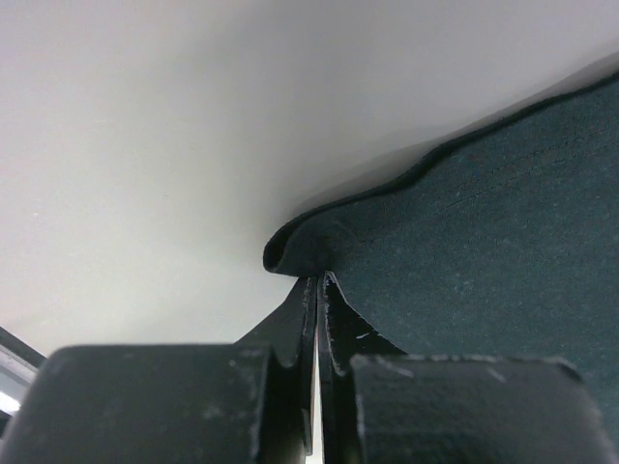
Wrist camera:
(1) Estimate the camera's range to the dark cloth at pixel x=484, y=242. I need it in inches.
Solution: 5.6
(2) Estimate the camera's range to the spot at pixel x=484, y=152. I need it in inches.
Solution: 4.8
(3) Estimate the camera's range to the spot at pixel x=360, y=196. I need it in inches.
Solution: 5.1
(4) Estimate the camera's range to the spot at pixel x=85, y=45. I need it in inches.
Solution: 3.9
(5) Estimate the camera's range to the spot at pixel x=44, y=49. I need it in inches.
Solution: 3.9
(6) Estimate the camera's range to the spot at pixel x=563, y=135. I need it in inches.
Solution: 4.7
